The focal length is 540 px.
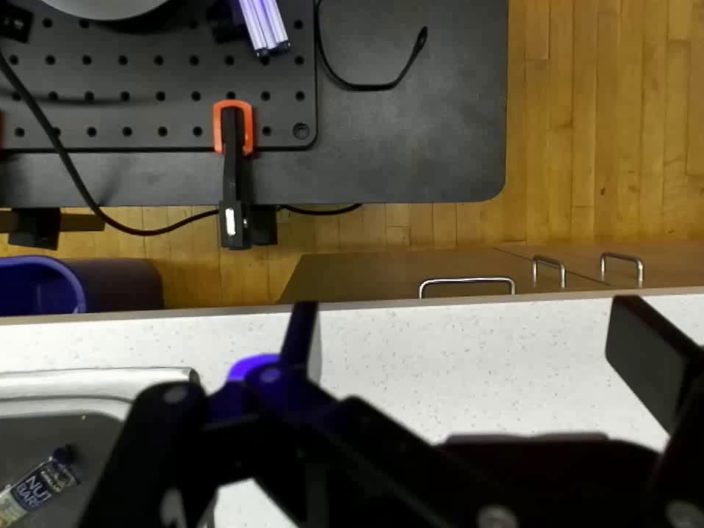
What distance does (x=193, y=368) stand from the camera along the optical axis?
43.1 cm

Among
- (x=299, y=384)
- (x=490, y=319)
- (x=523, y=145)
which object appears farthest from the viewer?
(x=523, y=145)

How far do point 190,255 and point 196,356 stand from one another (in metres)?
1.00

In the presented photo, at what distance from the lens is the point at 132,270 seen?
124.8 cm

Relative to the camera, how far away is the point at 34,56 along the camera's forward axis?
1.472 ft

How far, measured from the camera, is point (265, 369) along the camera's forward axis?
11.8 centimetres

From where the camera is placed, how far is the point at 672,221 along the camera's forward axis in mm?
1461

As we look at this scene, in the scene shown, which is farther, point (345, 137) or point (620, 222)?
point (620, 222)

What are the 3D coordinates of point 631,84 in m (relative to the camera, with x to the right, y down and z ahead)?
(0.743, -0.476, 1.415)

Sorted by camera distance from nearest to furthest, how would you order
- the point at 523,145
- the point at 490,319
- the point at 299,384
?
the point at 299,384 < the point at 490,319 < the point at 523,145

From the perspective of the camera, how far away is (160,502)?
8.3 cm

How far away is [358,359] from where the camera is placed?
1.451ft

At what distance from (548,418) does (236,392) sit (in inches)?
15.91

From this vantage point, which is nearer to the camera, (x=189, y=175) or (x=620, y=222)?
(x=189, y=175)

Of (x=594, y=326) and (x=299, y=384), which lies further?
(x=594, y=326)

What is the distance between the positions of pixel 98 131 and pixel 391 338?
0.30 meters

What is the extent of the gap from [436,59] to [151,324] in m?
0.33

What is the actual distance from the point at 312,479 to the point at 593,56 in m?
1.57

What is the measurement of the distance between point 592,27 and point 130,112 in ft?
4.38

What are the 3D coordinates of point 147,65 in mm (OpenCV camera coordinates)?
(-170, -166, 454)

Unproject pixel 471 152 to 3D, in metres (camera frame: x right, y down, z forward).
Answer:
(0.108, -0.100, 0.485)

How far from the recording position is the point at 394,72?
0.47m

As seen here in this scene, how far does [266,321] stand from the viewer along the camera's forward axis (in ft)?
1.42
